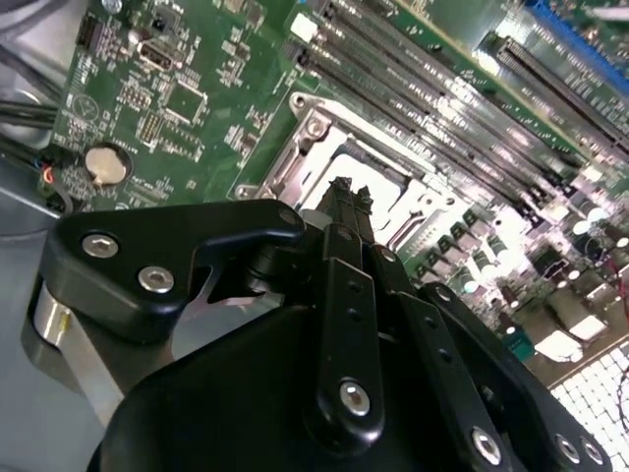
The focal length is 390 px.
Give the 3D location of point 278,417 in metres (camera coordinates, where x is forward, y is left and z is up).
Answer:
(0.061, 0.005, -0.029)

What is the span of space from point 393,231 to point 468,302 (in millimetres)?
76

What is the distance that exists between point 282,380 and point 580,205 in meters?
0.21

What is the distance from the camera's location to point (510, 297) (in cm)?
23.0

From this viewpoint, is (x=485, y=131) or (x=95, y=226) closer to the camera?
(x=95, y=226)

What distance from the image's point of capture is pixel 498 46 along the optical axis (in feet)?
0.53

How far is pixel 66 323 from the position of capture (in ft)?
0.24

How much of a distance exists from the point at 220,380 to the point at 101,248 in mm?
34

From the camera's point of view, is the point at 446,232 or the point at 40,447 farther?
the point at 40,447

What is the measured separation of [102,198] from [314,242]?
149 millimetres

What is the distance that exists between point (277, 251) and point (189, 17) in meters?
0.12

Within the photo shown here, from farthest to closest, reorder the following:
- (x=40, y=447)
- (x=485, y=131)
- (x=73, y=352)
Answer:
(x=40, y=447) > (x=485, y=131) > (x=73, y=352)

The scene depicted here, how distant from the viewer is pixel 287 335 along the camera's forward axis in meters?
0.08

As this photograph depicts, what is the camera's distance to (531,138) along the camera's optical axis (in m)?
0.18

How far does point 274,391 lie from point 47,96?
0.20 m

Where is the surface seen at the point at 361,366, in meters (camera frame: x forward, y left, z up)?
(0.070, -0.009, -0.024)

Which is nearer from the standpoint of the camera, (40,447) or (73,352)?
(73,352)

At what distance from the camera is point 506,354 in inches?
3.96

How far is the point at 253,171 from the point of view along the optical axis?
200 mm

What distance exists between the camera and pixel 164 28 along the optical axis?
0.16 m

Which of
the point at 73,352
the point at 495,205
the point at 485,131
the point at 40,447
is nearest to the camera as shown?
the point at 73,352

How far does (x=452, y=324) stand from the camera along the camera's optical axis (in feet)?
0.35

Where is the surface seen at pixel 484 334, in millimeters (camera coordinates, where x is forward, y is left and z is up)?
(106, -47, -27)
